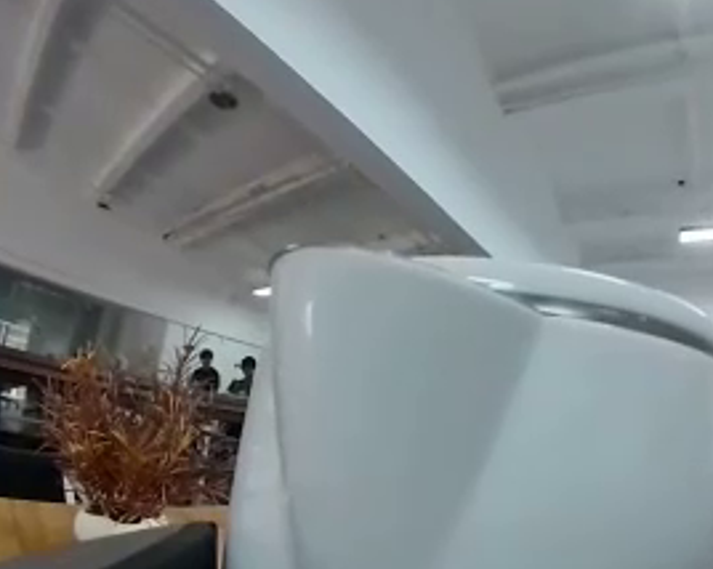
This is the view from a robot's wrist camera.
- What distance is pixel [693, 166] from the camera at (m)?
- 2.75 metres, roughly.
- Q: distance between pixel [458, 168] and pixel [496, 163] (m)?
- Best guess: 0.61 metres.
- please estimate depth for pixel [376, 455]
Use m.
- 0.07 metres.
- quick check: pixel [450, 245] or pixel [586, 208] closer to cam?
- That would be pixel [450, 245].
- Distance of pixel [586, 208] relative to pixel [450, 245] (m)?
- Close to 2.21 metres.
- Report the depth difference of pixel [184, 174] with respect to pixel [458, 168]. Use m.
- Pixel [184, 174] is farther by 2.79 metres.
